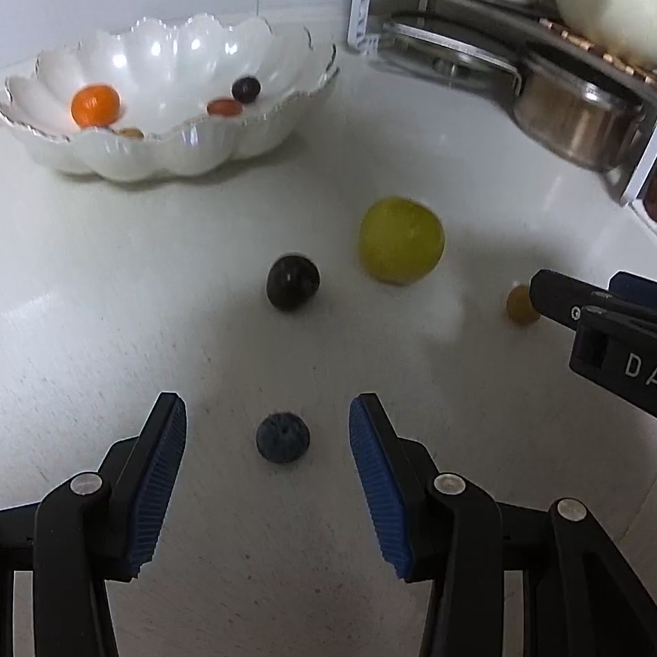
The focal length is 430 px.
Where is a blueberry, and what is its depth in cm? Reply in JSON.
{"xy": [281, 436], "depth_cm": 17.0}
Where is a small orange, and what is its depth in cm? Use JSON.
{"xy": [96, 106], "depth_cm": 32.5}
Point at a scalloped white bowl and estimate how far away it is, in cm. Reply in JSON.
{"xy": [165, 71], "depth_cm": 40.4}
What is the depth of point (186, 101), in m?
0.380
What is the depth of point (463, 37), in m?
0.489
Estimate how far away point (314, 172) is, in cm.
31.5
